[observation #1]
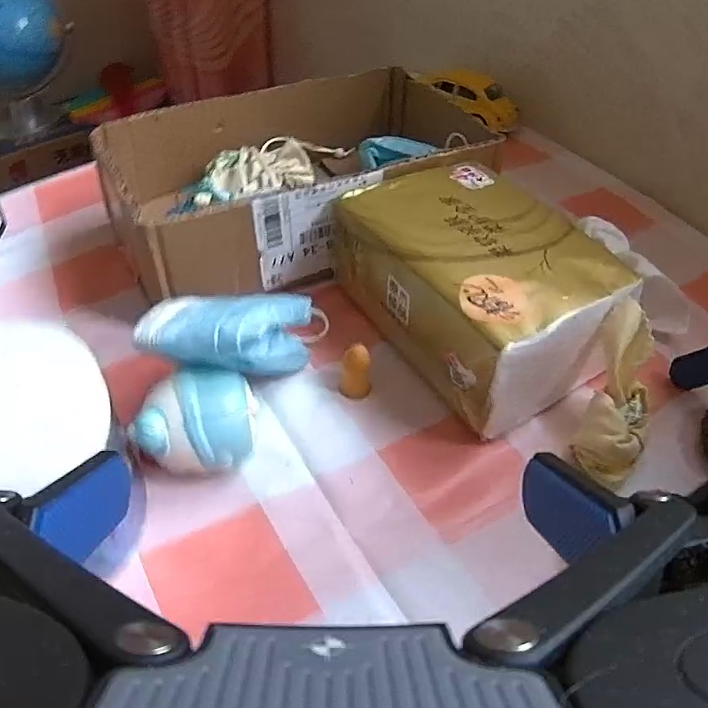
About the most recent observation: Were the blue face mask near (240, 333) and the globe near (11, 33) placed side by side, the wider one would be the globe.
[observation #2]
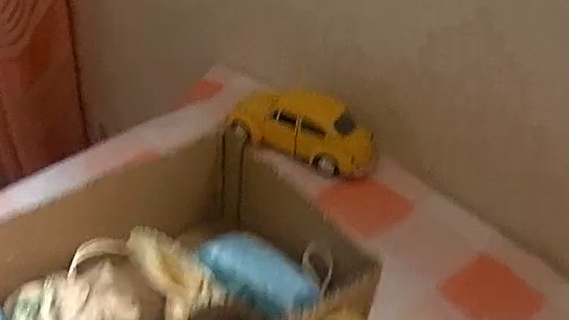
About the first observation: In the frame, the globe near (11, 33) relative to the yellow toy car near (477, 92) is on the left.
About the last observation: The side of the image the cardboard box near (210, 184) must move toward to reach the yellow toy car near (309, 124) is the right.
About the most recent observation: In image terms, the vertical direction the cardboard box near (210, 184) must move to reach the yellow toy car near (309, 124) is up.
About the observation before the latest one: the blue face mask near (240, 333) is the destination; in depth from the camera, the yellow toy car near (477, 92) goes closer
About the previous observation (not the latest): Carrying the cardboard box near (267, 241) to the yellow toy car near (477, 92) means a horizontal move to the right in the frame.
